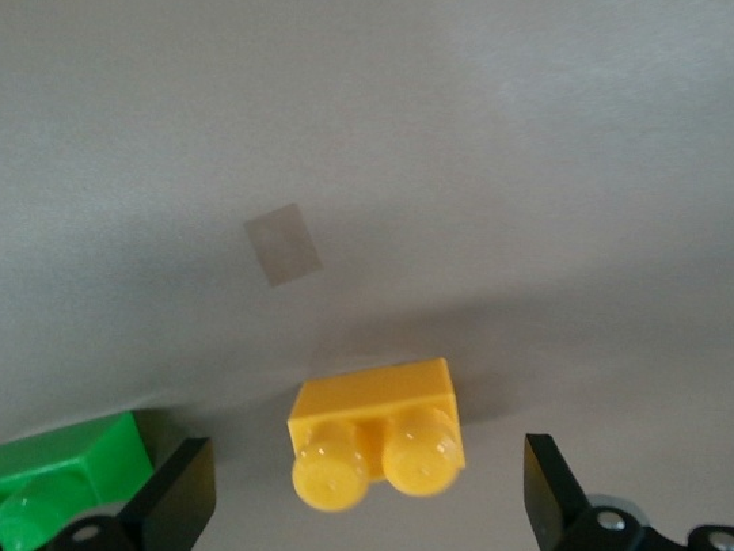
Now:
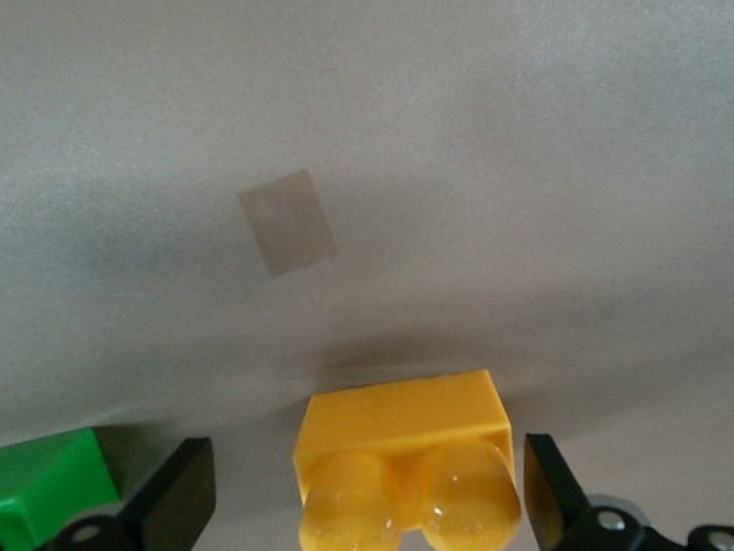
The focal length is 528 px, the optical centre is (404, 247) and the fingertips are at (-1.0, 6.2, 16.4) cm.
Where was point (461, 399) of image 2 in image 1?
[418, 378]
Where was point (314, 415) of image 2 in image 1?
[305, 394]
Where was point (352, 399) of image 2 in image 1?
[335, 381]
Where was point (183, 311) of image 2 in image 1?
[202, 316]
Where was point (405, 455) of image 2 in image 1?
[373, 420]
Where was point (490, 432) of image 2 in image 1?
[437, 401]
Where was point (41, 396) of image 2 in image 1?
[91, 387]
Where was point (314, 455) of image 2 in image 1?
[304, 421]
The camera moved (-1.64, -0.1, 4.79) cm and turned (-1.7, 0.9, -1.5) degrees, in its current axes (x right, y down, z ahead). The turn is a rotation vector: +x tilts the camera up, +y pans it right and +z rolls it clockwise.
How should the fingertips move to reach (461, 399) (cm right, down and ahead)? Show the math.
Match in image 1: (418, 378)
Lens distortion: small
Without the rotation = (418, 378) rotated by (1.7, -0.9, 1.5) degrees = (406, 362)
Parallax in x = 406 − 461 = -55 px
Pixels from centre = 406 − 404 = 2 px
Depth = (focal length × move right − pixels from centre × move ahead) ÷ parallax = (528 × (-1.64) − 2 × 4.79) ÷ (-55) = (-865.92 − 9.58) ÷ (-55) = -875.5 ÷ (-55) = 15.9 cm
Right of the camera = (x − centre x) × depth ÷ focal length = (461 − 404) × 15.9 ÷ 528 = 1.7 cm
Down from the camera = (y − centre y) × depth ÷ focal length = (399 − 247) × 15.9 ÷ 528 = 4.6 cm
From the fingertips = (right, down, depth) − fingertips = (1.7, 4.6, 15.9) − (-1.0, 6.2, 16.4) = (2.7, -1.6, -0.5) cm
Between the fingers? maybe
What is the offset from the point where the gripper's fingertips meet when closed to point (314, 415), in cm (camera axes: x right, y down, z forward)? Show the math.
Match in image 1: (305, 394)
Lens distortion: small
Without the rotation = (305, 394) rotated by (1.7, -0.9, 1.5) degrees = (294, 375)
Parallax in y = 375 − 415 = -40 px
Pixels from centre = 375 − 247 = 128 px
Depth = (focal length × move down − pixels from centre × move ahead) ÷ parallax = (528 × (-0.1) − 128 × 4.79) ÷ (-40) = (-52.8 − 613.12) ÷ (-40) = -665.92 ÷ (-40) = 16.6 cm
Right of the camera = (x − centre x) × depth ÷ focal length = (314 − 404) × 16.6 ÷ 528 = -2.8 cm
Down from the camera = (y − centre y) × depth ÷ focal length = (415 − 247) × 16.6 ÷ 528 = 5.3 cm
From the fingertips = (right, down, depth) − fingertips = (-2.8, 5.3, 16.6) − (-1.0, 6.2, 16.4) = (-1.8, -0.9, 0.2) cm
Between the fingers? yes
